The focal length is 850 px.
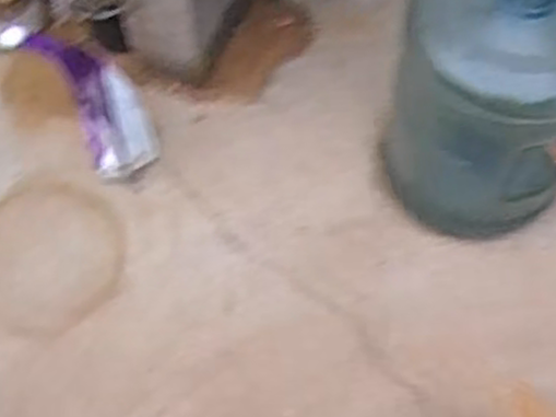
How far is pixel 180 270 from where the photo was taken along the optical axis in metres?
1.272

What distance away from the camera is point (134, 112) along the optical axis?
1.286 metres

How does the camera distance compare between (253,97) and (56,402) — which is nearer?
(56,402)

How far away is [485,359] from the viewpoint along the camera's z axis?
116.2 centimetres

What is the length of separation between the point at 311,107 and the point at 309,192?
0.467ft

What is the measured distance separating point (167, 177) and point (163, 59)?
0.607ft

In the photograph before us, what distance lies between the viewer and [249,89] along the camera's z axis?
1.378 meters

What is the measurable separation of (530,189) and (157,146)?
57.3cm

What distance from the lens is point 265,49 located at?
4.563 feet

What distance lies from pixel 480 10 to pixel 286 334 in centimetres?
52.4

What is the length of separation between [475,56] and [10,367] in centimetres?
76.3

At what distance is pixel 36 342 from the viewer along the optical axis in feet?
4.006

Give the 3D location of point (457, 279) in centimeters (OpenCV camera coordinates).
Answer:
(25.8, 10.2, 122.8)

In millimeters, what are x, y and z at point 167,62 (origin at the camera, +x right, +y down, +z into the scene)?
(-172, -227, 1309)

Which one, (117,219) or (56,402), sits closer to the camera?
(56,402)

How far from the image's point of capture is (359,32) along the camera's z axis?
1396 mm

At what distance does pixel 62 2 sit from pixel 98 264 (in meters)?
0.419

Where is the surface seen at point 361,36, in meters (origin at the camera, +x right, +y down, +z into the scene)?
(0.137, -0.284, 1.388)

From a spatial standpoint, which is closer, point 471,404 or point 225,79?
point 471,404

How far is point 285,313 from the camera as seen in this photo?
1.228m

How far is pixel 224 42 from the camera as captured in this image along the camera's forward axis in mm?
1390
